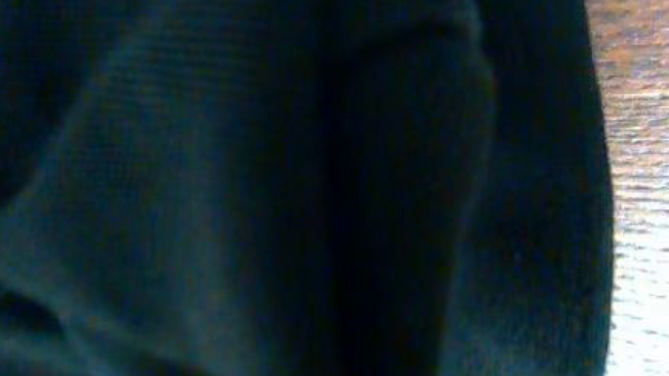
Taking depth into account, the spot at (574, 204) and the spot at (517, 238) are 1.2 cm apart.
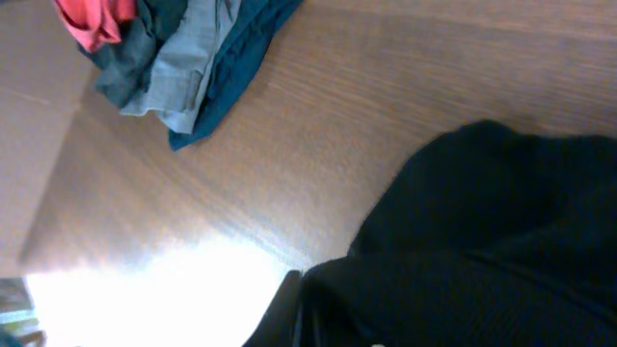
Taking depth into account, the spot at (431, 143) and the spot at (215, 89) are 26.3 cm apart.
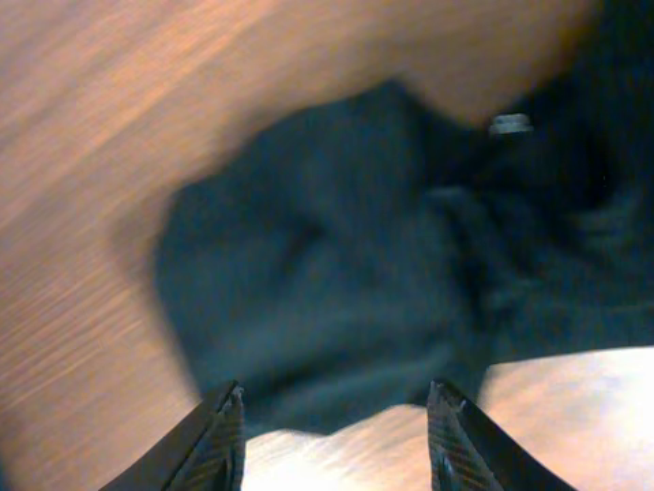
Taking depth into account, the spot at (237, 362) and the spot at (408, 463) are 13.3 cm apart.
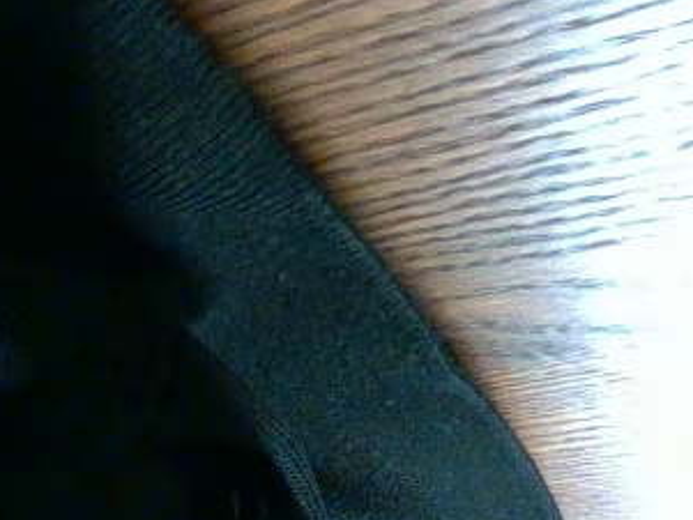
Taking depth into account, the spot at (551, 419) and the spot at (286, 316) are 5.4 cm apart.
